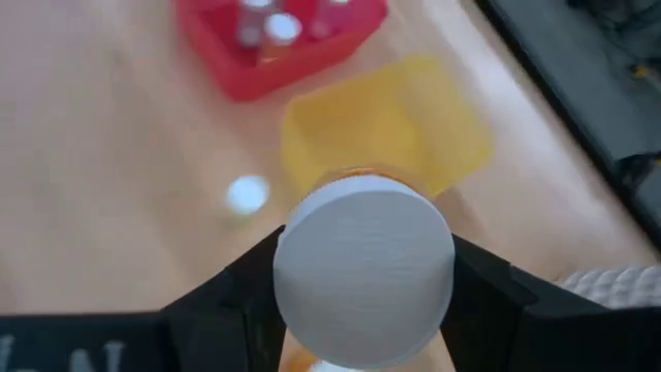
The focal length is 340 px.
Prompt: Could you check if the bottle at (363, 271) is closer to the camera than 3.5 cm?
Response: No.

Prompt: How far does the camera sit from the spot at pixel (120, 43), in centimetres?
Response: 30.2 cm.

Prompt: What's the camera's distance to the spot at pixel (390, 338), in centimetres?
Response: 8.3 cm.

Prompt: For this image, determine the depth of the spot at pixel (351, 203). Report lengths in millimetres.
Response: 78 mm.

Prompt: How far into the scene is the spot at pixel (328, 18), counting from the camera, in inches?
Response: 13.6 in.

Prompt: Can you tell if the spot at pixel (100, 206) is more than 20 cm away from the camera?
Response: Yes.

